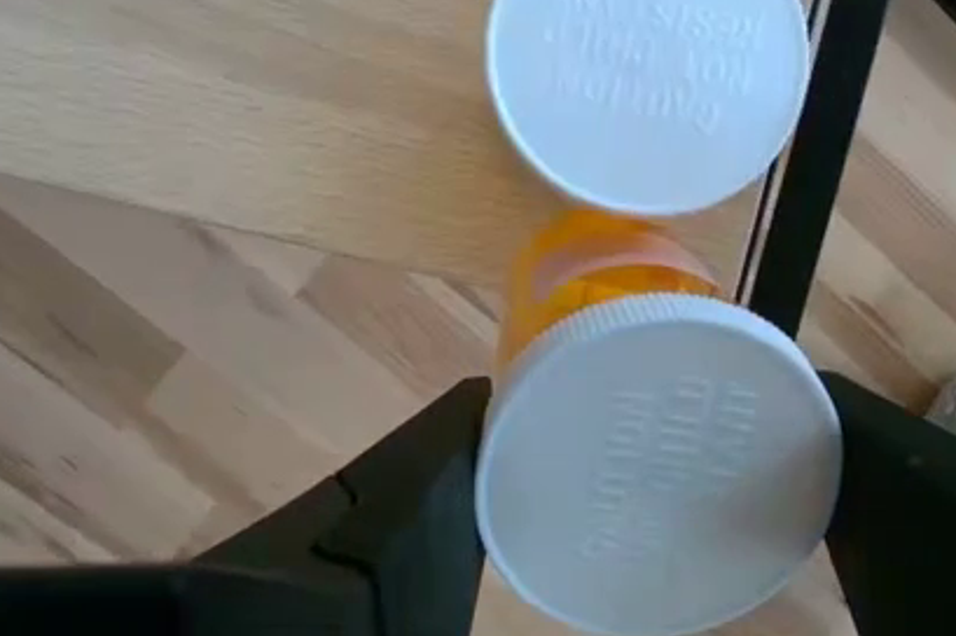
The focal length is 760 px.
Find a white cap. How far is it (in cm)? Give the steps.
Position in the image: (648, 22)
Opposite edges: (487, 53), (807, 53)
Span in pixels = 807 - 487 = 320 px
Real span ≈ 4.6 cm
Depth = focal length × real span / span in pixels = 760 × 4.6 / 320 = 10.9 cm
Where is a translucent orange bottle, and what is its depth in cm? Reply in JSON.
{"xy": [627, 256], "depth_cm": 12.1}
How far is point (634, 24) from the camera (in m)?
0.105
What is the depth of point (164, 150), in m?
0.160
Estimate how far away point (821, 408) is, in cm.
8.8
